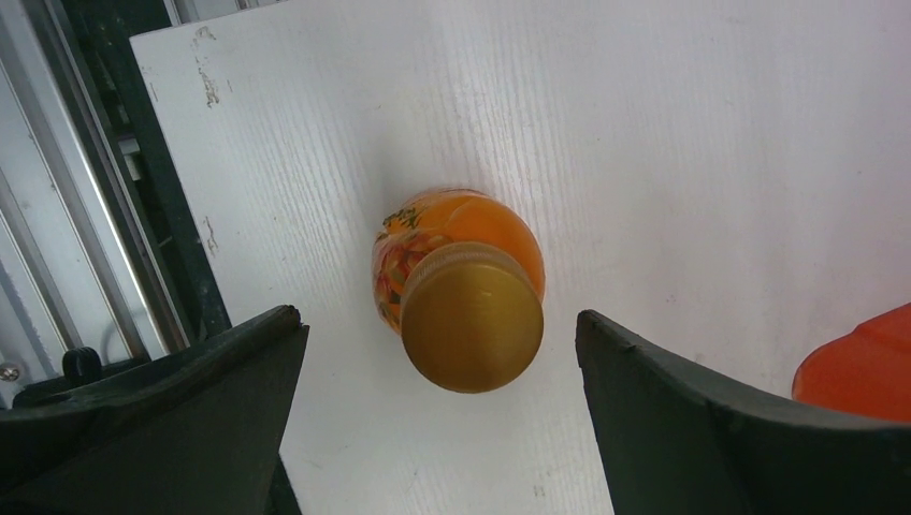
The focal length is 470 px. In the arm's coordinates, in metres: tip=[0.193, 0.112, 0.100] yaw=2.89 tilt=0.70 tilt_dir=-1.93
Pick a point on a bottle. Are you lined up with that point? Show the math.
Bottle: pixel (457, 252)
Spot straight below the gripper: (437, 316)
Error right in the picture ≈ 0.004 m
Error up in the picture ≈ 0.024 m
Picture right, in the arm's axes = (cos(yaw), sin(yaw)) = (cos(2.89), sin(2.89)) = (-0.969, 0.249)
Picture up, in the arm's axes = (-sin(yaw), cos(yaw)) = (-0.249, -0.969)
Move = error right · picture right + error up · picture up = 0.004 · (-0.969, 0.249) + 0.024 · (-0.249, -0.969) = (-0.010, -0.022) m
Goal = tip + move = (0.193, 0.112) + (-0.010, -0.022) = (0.183, 0.090) m
Distance to move = √((-0.010)² + (-0.022)²) = 0.024 m
Lined up (within 0.02 m)? 0.024 ≥ 0.02, so no
